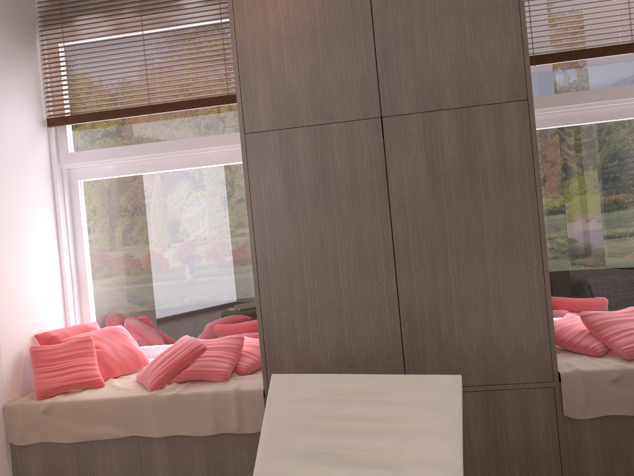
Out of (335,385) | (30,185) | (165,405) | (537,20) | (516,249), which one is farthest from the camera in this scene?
(30,185)

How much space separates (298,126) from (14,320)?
1908 millimetres

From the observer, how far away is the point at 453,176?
2602mm

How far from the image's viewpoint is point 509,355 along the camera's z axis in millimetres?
2581

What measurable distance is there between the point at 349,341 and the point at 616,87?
2089 millimetres

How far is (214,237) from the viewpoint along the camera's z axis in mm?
3504

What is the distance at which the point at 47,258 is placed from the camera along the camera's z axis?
339cm

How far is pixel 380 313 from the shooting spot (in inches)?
105

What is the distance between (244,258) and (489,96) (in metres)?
1.75

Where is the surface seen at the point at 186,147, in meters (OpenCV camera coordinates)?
(-0.82, -0.56, 3.44)

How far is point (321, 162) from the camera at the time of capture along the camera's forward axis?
2683 mm

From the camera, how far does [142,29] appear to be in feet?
11.1

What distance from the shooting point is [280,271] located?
2.72m

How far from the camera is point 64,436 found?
9.35 ft

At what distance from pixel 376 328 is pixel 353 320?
0.38ft

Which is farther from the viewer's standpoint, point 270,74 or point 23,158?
point 23,158

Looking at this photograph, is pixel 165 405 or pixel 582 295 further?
pixel 582 295

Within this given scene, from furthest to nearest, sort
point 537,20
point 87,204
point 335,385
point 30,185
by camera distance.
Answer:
point 87,204, point 30,185, point 537,20, point 335,385

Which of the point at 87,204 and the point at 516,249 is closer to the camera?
the point at 516,249

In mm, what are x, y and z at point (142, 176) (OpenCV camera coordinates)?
(-1131, -400, 3562)

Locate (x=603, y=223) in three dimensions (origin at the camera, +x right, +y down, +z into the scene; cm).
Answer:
(167, -8, 320)

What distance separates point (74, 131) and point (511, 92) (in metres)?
2.67

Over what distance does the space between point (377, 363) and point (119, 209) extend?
200 cm
